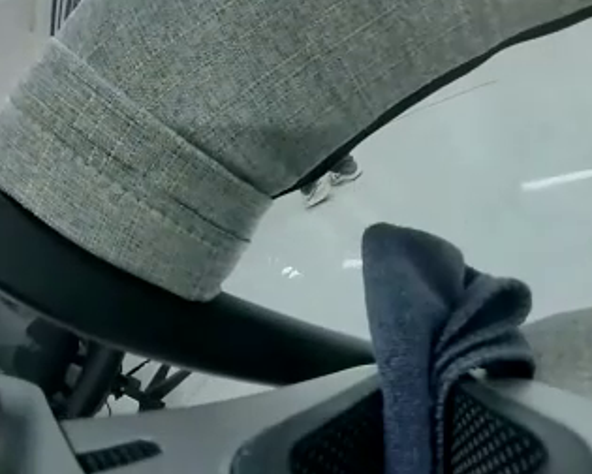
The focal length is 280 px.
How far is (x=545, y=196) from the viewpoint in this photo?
22.75 inches

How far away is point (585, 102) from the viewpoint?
0.627 metres

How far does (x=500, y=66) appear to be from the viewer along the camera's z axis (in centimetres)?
127.8

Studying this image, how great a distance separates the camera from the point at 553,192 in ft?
1.846

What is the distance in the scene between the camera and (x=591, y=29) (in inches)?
33.61

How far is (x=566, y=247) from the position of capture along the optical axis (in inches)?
17.85
